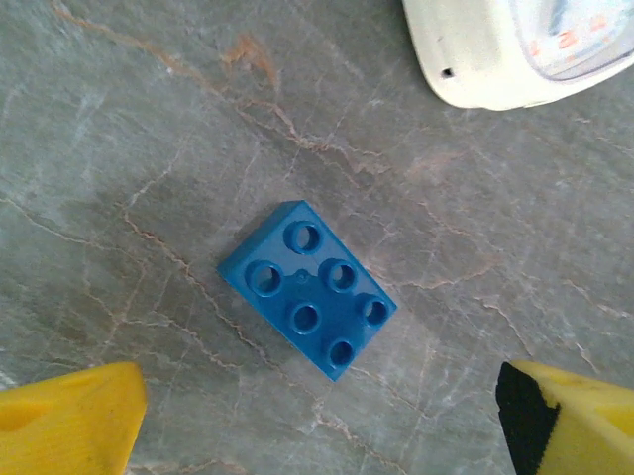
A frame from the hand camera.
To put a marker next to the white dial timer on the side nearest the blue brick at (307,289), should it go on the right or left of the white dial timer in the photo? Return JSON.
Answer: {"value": "left"}
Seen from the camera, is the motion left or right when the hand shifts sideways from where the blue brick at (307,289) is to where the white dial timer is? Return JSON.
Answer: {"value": "right"}
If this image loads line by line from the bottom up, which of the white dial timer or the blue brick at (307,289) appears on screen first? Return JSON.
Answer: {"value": "the blue brick"}
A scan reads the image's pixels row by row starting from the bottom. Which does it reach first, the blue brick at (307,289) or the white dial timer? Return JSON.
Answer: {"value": "the blue brick"}
